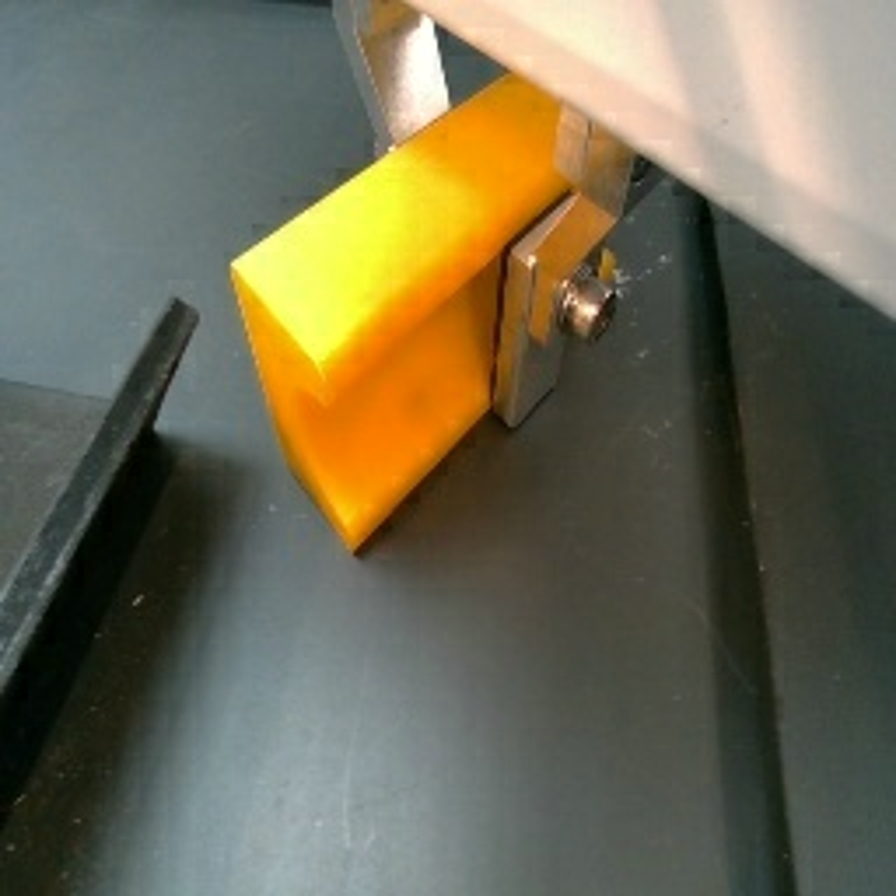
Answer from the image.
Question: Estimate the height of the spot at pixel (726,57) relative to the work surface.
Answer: around 8.1 cm

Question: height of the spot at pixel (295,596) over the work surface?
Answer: around 0.0 cm

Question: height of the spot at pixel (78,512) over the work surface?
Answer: around 3.5 cm

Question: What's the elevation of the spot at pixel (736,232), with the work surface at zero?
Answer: around 1.5 cm

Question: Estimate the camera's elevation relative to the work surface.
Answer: around 10.9 cm

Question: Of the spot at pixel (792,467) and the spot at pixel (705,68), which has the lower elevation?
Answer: the spot at pixel (792,467)

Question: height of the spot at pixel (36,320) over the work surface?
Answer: around 0.0 cm

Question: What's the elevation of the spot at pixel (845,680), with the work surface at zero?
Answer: around 1.9 cm

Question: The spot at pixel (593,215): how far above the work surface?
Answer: around 3.9 cm

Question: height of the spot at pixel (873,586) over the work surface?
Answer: around 2.4 cm

